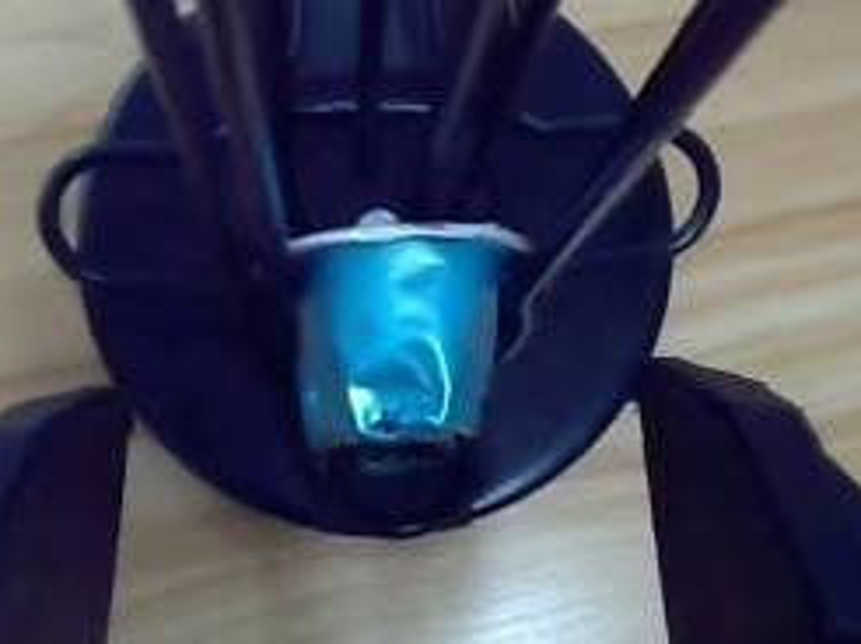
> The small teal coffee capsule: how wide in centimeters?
3.1
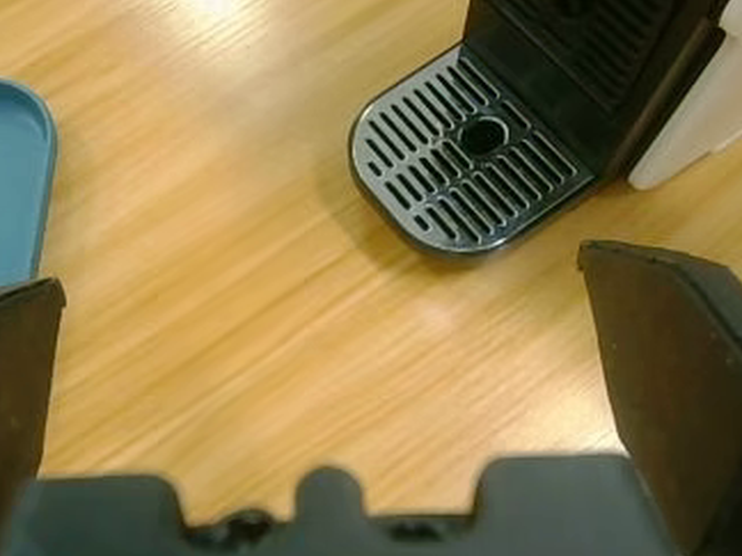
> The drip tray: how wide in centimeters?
8.1
